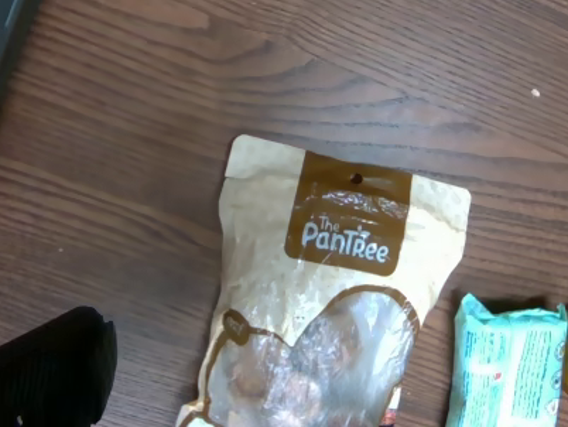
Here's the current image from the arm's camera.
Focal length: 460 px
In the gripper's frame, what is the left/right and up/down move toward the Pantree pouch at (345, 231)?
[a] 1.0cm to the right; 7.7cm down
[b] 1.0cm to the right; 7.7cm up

[a] 1.0cm to the right; 7.7cm down

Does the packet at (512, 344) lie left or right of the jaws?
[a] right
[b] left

[a] right

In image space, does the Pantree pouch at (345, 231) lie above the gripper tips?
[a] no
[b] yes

[b] yes

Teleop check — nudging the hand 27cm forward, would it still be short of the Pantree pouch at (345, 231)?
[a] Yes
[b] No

[b] No

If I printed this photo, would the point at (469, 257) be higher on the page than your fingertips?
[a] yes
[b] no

[a] yes

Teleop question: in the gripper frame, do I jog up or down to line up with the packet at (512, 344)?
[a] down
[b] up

[a] down

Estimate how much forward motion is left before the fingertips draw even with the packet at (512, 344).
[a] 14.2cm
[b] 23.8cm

[a] 14.2cm

